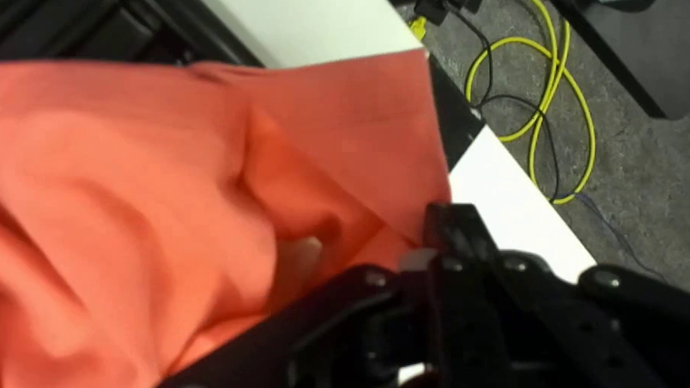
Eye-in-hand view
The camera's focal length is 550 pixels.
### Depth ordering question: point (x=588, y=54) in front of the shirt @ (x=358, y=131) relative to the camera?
no

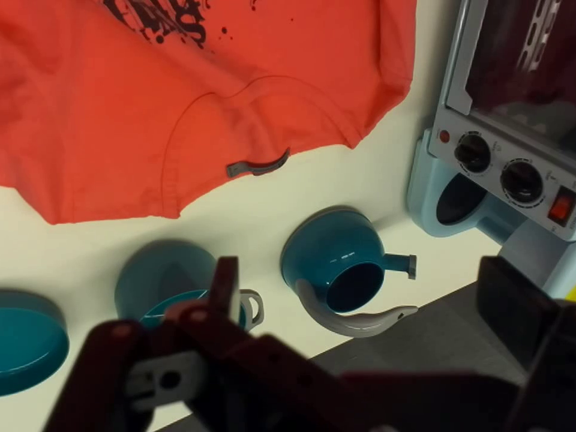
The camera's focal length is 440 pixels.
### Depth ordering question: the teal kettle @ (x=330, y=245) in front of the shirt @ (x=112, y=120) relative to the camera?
no

